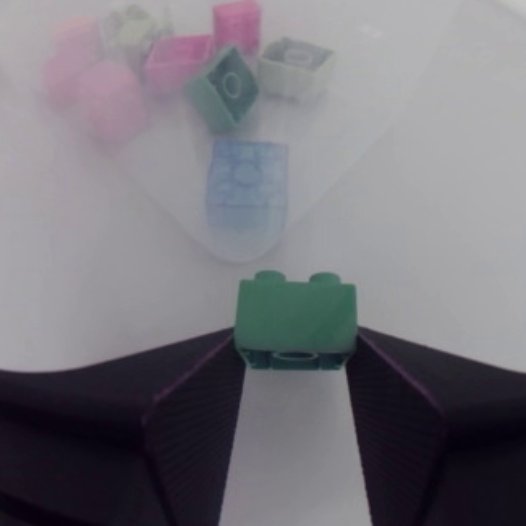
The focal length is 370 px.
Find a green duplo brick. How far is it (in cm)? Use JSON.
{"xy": [296, 313], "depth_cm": 9.4}
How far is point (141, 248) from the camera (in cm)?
14.5
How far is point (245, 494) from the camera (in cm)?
10.2
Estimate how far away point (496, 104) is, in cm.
23.2
